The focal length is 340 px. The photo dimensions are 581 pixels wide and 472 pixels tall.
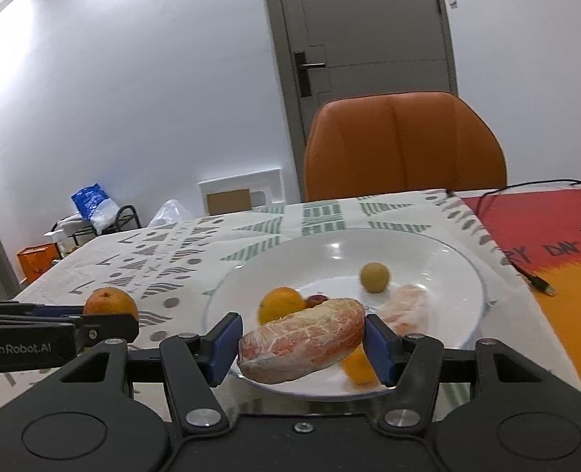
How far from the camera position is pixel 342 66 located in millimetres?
1491

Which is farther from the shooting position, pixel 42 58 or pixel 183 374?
pixel 42 58

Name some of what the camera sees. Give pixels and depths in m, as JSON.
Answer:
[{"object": "red-orange mat", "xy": [575, 247], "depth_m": 0.284}, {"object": "peeled pomelo segment", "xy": [301, 345], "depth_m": 0.120}]

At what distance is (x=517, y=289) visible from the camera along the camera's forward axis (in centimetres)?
22.3

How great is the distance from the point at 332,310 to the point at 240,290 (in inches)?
6.37

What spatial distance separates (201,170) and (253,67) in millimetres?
614

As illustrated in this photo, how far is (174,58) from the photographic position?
1549 millimetres

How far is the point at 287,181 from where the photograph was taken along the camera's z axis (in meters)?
1.755

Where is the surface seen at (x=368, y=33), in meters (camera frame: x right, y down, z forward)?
(0.369, -0.988, 1.408)

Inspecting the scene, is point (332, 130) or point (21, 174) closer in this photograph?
point (332, 130)

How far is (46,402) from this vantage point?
1.98 inches

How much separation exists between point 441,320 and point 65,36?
238.6cm

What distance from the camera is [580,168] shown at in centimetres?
66.3

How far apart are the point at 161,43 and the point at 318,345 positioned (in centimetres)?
189.6

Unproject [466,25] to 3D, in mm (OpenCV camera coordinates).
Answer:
(769, -942, 1140)

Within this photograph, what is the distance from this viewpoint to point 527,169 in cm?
97.0

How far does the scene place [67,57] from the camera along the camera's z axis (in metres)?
1.557
